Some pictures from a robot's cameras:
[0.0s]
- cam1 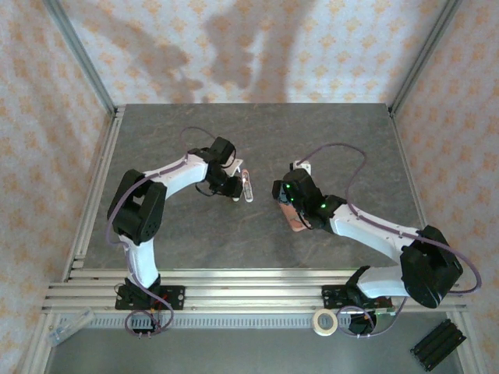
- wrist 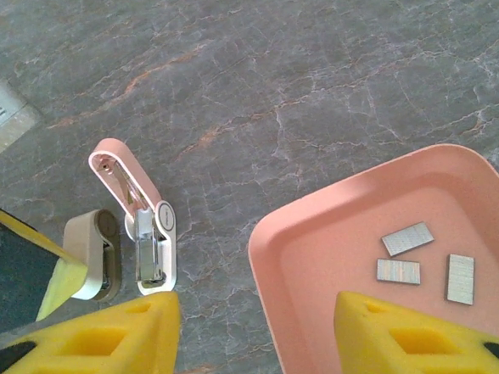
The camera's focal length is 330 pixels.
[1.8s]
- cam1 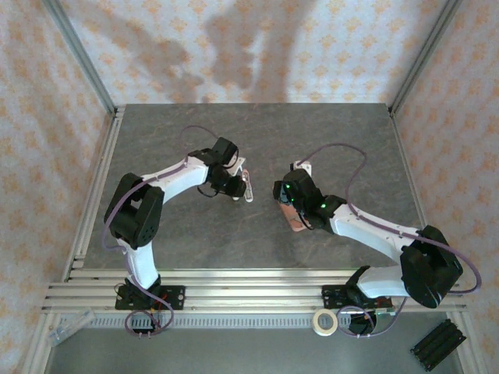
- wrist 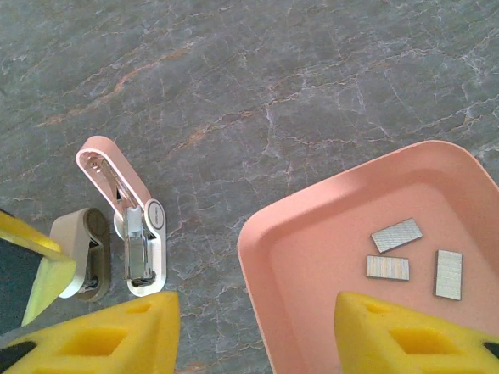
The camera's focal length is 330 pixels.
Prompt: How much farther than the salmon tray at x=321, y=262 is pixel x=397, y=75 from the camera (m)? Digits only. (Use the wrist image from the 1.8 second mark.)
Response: 0.034

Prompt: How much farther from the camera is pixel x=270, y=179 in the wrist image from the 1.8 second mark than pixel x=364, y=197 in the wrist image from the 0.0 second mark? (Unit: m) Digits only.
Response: 0.042

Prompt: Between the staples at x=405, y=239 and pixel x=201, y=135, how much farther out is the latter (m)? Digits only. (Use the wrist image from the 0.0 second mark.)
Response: 0.085

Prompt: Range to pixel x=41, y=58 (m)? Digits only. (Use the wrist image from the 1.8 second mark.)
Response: 0.378

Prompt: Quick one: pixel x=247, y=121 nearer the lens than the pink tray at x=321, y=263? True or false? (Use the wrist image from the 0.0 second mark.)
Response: False.

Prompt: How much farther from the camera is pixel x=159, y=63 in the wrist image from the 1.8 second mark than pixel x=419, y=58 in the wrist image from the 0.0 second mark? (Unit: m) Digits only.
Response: 0.077

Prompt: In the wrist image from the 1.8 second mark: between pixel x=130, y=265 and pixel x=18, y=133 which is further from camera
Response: pixel x=18, y=133

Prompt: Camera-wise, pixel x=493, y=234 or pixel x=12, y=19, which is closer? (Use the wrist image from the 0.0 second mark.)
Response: pixel x=493, y=234

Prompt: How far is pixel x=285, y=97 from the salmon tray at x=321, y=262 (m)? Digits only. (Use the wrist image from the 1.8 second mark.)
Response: 0.131

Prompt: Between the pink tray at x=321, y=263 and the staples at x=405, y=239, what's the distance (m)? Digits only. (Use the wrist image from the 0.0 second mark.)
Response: 0.052

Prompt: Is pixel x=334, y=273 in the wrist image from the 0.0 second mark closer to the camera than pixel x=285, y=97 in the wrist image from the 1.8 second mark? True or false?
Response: True.

